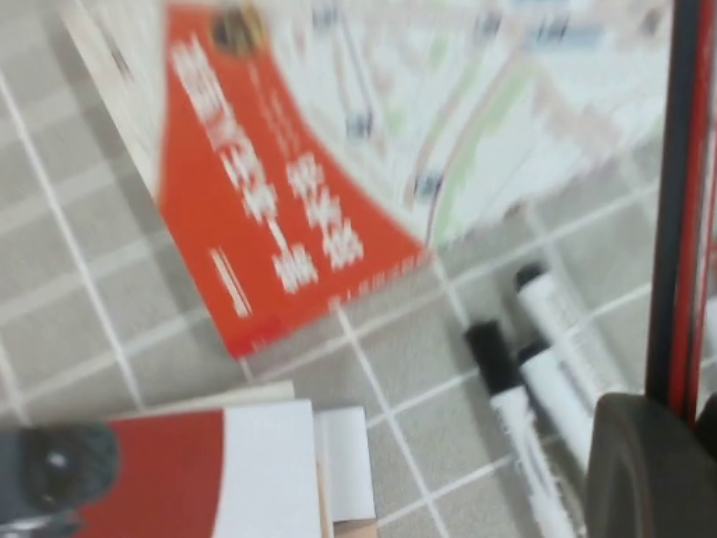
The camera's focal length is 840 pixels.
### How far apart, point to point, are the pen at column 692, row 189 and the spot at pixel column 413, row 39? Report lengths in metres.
~0.295 metres.

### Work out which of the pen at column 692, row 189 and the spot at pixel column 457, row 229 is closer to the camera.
The pen at column 692, row 189.

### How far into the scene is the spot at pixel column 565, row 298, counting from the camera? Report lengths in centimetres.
~36.1 centimetres.

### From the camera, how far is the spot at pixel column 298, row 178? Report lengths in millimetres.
~373 millimetres.

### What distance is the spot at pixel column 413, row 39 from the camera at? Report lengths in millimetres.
~383 millimetres.

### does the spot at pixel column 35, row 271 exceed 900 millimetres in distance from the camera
Nope.

